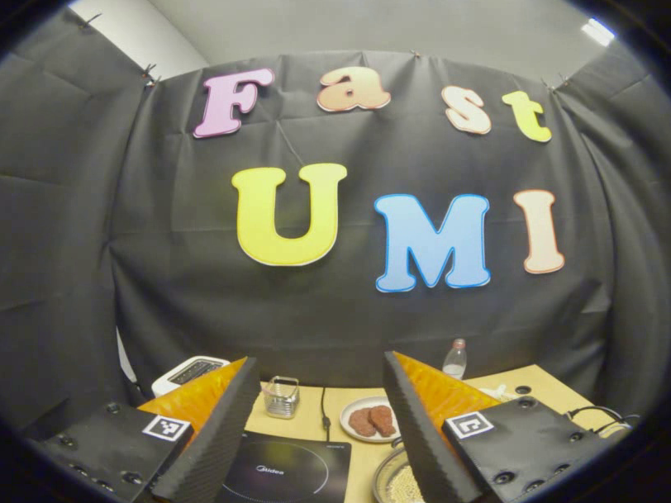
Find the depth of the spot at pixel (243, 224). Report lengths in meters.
~0.755 meters
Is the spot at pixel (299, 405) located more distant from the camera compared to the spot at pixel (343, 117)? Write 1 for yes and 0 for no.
0
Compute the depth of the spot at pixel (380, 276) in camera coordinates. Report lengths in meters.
~0.751 meters
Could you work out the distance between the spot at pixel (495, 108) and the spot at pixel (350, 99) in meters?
~0.579 meters
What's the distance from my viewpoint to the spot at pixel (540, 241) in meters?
~0.711 meters
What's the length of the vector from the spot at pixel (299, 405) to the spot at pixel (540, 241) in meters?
~0.967 meters
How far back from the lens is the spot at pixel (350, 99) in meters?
~0.783 meters
